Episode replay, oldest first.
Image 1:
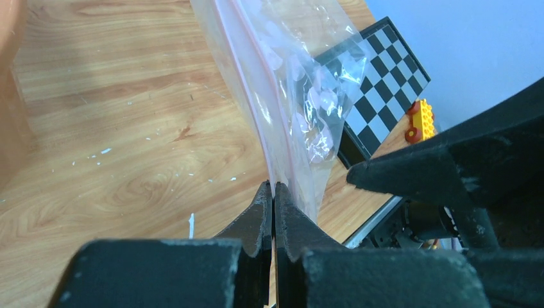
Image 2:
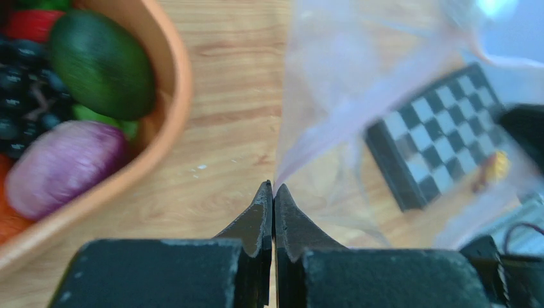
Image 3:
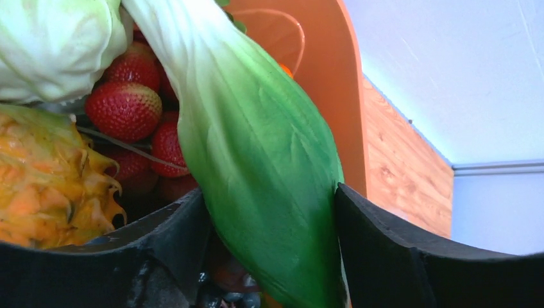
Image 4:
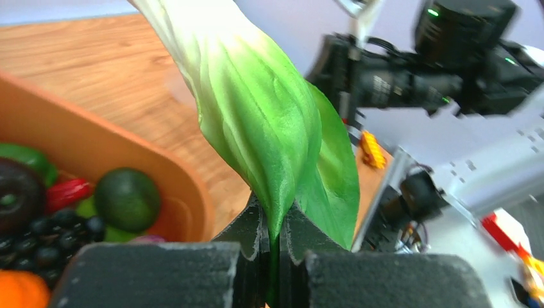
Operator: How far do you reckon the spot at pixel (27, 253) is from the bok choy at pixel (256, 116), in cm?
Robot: 25.9 cm.
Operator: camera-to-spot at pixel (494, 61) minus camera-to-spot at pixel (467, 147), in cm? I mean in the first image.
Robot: 42.3 cm.
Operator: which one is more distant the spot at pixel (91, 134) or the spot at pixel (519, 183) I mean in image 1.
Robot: The spot at pixel (91, 134).
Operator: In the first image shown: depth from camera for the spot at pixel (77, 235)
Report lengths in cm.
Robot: 22.0 cm.
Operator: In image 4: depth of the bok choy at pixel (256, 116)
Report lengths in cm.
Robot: 10.6 cm.
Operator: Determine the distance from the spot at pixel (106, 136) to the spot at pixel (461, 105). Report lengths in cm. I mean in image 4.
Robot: 37.1 cm.
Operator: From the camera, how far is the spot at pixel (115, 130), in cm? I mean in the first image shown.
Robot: 26.0 cm.
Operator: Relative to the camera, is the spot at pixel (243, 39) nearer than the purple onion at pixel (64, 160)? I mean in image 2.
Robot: Nope.
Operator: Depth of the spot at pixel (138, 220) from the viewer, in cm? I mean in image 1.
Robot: 24.7 cm.
